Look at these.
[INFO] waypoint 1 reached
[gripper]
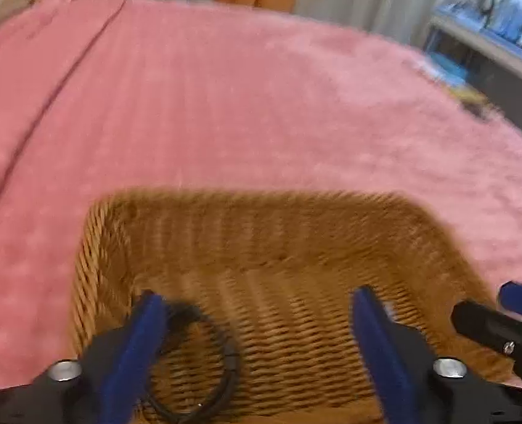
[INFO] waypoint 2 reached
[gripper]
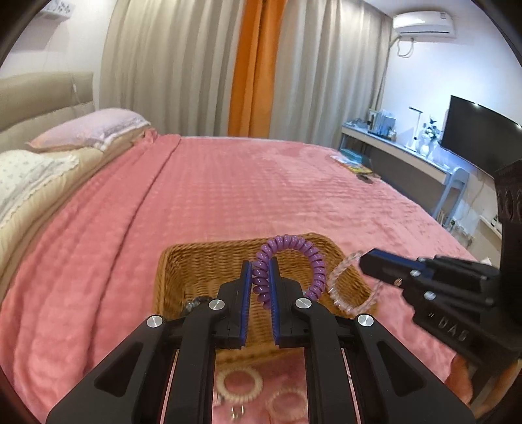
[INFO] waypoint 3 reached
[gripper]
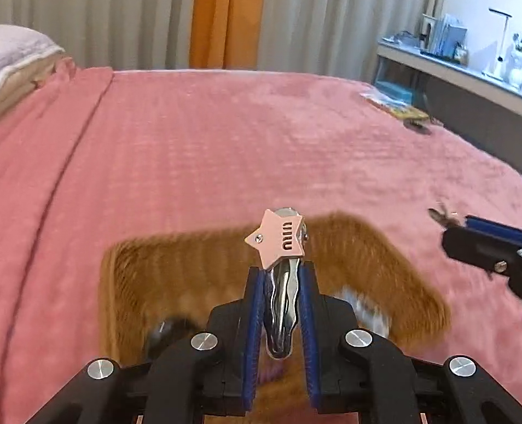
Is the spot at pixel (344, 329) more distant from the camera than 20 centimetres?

Nope

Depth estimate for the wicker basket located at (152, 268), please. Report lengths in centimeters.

31.7

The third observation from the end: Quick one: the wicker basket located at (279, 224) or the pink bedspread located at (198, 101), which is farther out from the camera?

pink bedspread

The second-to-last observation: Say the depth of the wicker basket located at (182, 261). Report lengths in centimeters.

29.0

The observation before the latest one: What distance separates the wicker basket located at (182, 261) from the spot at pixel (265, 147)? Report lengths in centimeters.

99.2

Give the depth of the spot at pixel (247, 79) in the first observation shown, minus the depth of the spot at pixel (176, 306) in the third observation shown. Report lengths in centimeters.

31.9

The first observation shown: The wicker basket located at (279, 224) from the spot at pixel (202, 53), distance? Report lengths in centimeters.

54.4

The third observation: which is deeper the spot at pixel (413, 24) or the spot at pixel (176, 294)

spot at pixel (413, 24)

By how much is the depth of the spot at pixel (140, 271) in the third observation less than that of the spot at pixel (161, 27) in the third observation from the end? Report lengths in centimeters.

51.0

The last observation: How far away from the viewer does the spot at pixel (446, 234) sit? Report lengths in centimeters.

15.7

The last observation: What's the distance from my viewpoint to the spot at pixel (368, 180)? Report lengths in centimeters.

58.6

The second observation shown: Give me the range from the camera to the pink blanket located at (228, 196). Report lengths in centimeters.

56.5

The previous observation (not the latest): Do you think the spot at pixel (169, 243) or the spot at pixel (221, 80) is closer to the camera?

spot at pixel (169, 243)

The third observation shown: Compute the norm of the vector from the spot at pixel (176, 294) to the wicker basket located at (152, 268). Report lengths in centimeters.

3.7

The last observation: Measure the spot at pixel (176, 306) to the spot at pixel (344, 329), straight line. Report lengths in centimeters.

26.1

